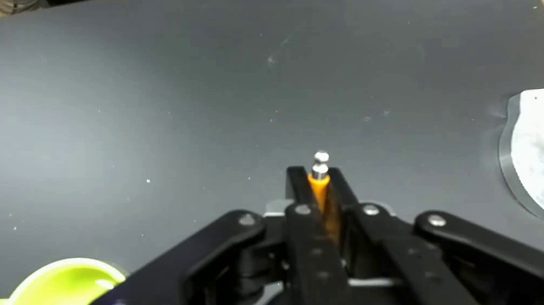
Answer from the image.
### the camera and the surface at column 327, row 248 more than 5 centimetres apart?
yes

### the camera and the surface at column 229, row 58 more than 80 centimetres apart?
no

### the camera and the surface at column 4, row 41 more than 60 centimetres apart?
no

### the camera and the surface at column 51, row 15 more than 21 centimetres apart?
yes

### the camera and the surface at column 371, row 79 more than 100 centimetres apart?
no

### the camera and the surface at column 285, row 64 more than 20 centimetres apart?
yes

